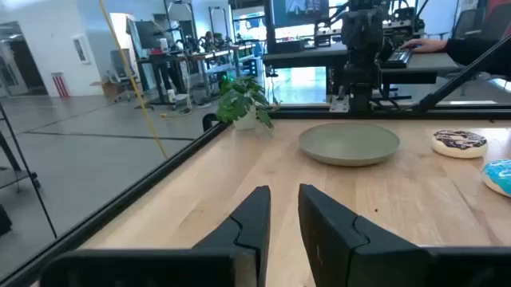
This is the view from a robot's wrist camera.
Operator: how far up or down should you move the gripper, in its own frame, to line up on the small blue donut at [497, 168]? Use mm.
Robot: down 98
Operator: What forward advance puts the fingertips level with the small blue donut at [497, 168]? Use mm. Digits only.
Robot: 235
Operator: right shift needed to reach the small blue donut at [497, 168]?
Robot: yes
